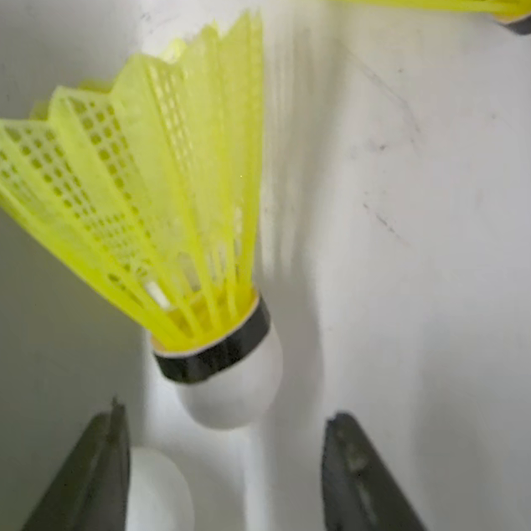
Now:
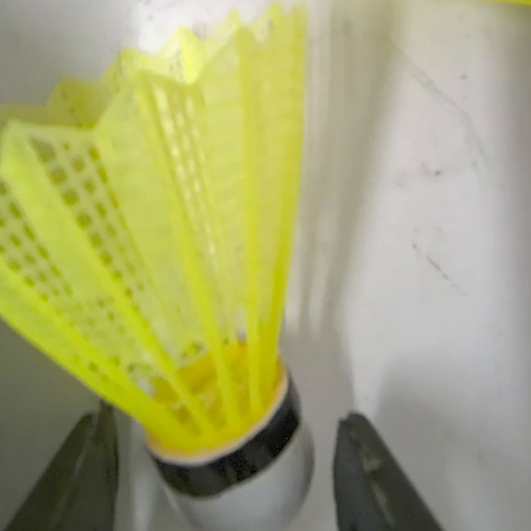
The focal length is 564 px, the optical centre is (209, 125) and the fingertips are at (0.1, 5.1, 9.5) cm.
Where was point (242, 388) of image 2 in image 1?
[222, 297]
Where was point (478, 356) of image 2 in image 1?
[420, 296]
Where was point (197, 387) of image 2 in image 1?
[187, 294]
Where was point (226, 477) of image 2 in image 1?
[211, 366]
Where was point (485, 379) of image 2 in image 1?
[427, 316]
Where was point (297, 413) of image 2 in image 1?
[267, 323]
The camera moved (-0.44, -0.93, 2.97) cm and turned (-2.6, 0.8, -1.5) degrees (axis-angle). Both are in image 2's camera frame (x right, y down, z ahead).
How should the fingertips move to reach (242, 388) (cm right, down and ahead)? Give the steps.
Match in image 1: (222, 297)
Lens distortion: small
With the camera's turn undone = (222, 297) rotated by (2.6, -0.8, 1.5) degrees = (210, 270)
Parallax in y = 270 − 388 = -118 px
Pixels from centre = 270 − 125 = 145 px
Depth = (focal length × move down − pixels from centre × move ahead) ÷ parallax = (564 × (-0.93) − 145 × 2.97) ÷ (-118) = (-524.52 − 430.65) ÷ (-118) = -955.17 ÷ (-118) = 8.1 cm
Right of the camera ≈ 0.5 cm
Down from the camera ≈ 3.5 cm
Offset = (right, down, depth) − fingertips = (0.5, 3.5, 8.1) − (0.1, 5.1, 9.5) = (0.4, -1.6, -1.4) cm
Between the fingers? no
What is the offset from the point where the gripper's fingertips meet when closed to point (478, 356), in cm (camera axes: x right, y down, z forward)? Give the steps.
Match in image 1: (420, 296)
Lens distortion: small
With the camera's turn undone = (420, 296) rotated by (2.6, -0.8, 1.5) degrees = (404, 273)
Parallax in y = 273 − 356 = -83 px
Pixels from centre = 273 − 125 = 148 px
Depth = (focal length × move down − pixels from centre × move ahead) ÷ parallax = (564 × (-0.93) − 148 × 2.97) ÷ (-83) = (-524.52 − 439.56) ÷ (-83) = -964.08 ÷ (-83) = 11.6 cm
Right of the camera ≈ 5.5 cm
Down from the camera ≈ 4.4 cm
Offset = (right, down, depth) − fingertips = (5.5, 4.4, 11.6) − (0.1, 5.1, 9.5) = (5.4, -0.7, 2.1) cm
Between the fingers? no
